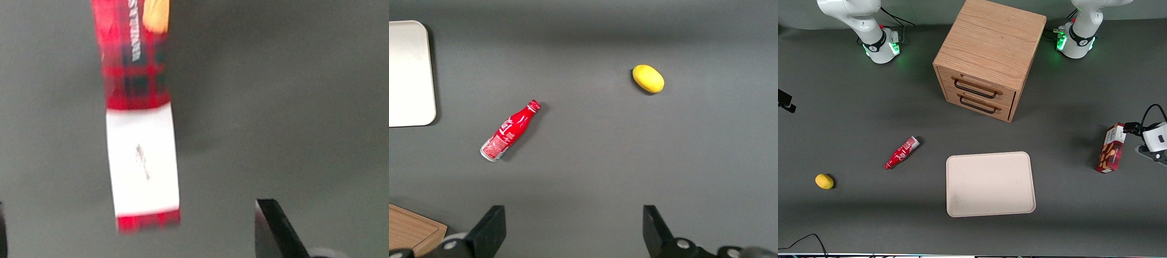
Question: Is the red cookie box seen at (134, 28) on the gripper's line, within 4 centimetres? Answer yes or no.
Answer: no

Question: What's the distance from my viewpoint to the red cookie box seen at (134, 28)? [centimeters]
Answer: About 21.9 centimetres.

